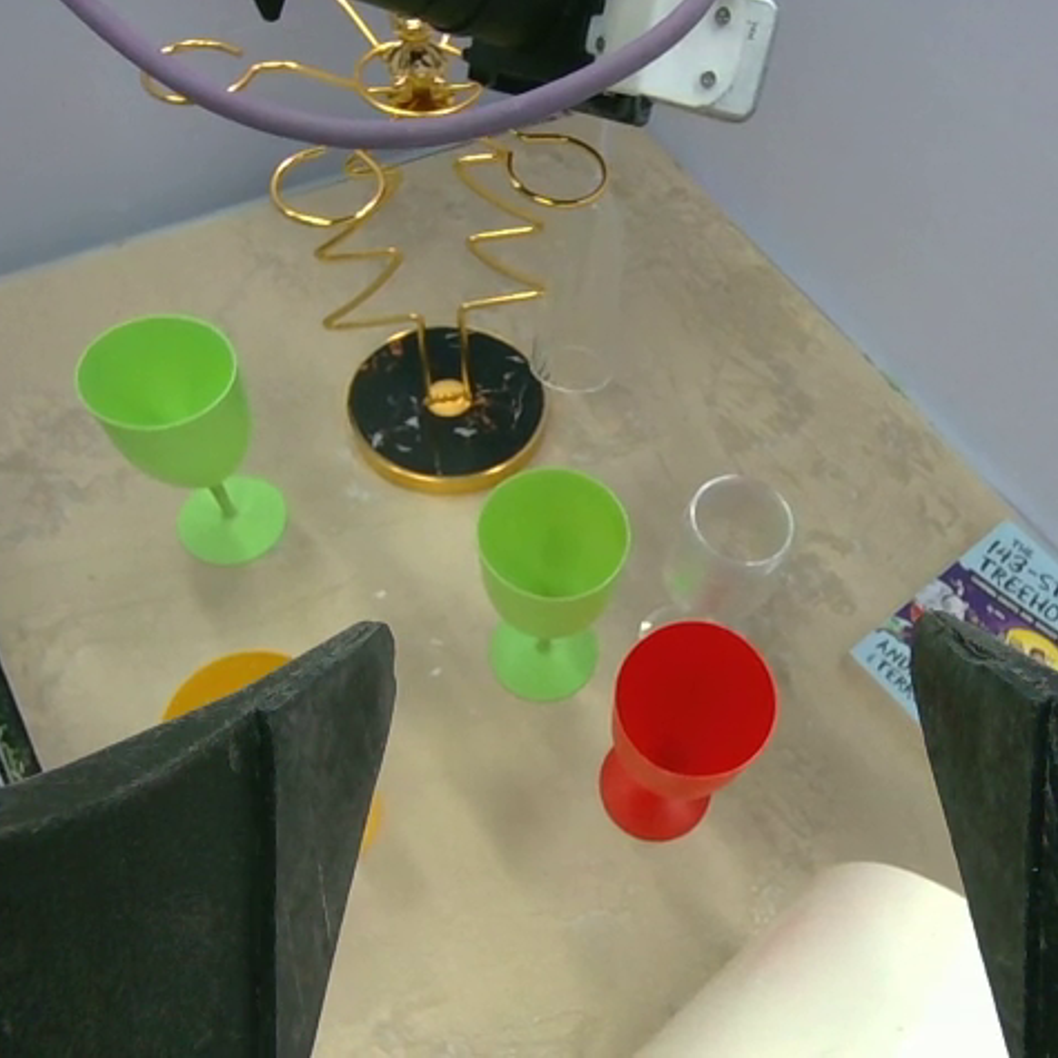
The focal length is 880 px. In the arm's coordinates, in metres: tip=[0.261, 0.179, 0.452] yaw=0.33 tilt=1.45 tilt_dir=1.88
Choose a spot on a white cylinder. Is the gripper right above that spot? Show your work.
White cylinder: pixel (869, 970)
Going straight down, the gripper lands at: (540, 945)
Error right in the picture ~ 0.120 m
Error up in the picture ~ -0.032 m
Picture right, in the arm's axes = (cos(yaw), sin(yaw)) = (cos(0.33), sin(0.33)) = (0.946, 0.324)
Picture up, in the arm's axes = (-sin(yaw), cos(yaw)) = (-0.324, 0.946)
Move = error right * picture right + error up * picture up = 0.120 * (0.946, 0.324) + (-0.032) * (-0.324, 0.946) = (0.124, 0.009) m
Goal = tip + move = (0.261, 0.179) + (0.124, 0.009) = (0.385, 0.188) m
Length of the move = sqrt(0.124**2 + 0.009**2) = 0.124 m
Lined up (within 0.02 m)? 0.124 >= 0.02, so no
